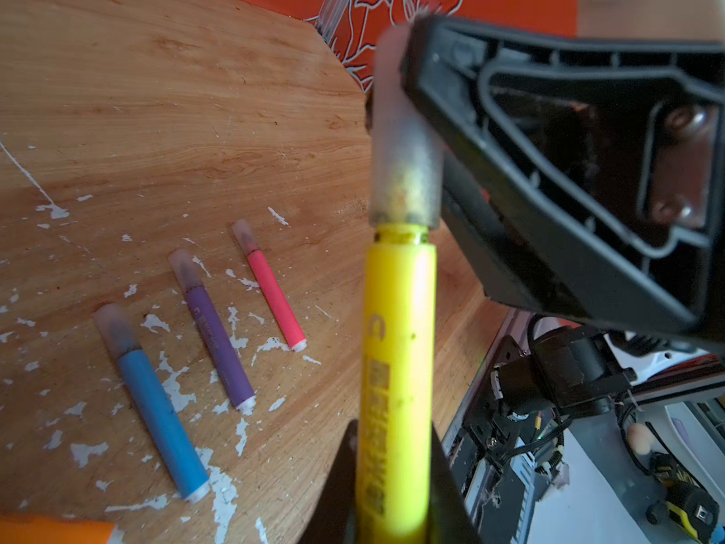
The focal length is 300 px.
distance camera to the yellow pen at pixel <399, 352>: 2.2 inches.
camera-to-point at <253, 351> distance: 10.6 inches.
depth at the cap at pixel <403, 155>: 2.3 inches.
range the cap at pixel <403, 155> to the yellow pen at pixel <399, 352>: 1.4 inches.
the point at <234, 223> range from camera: 12.2 inches.
